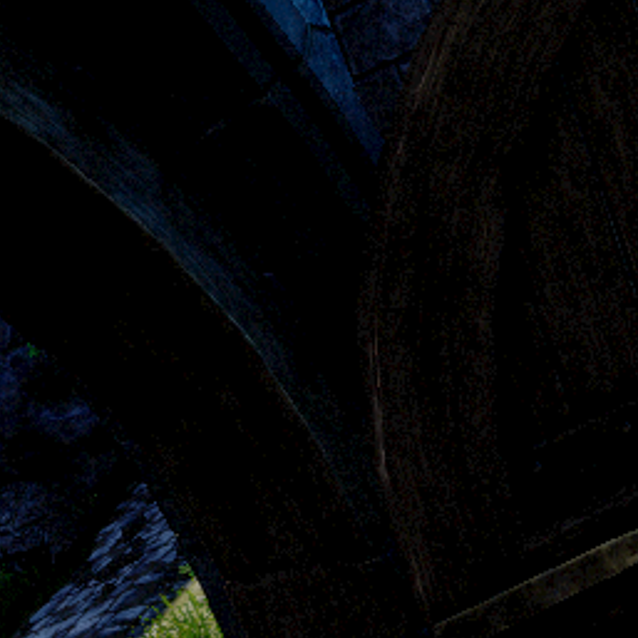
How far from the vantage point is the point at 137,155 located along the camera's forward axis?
144 centimetres

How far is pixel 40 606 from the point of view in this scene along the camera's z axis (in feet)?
34.0

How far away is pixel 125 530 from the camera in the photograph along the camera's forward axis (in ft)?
35.2

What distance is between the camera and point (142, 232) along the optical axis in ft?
4.60

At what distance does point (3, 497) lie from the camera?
13.4m

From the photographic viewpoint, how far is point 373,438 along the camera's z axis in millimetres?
1483
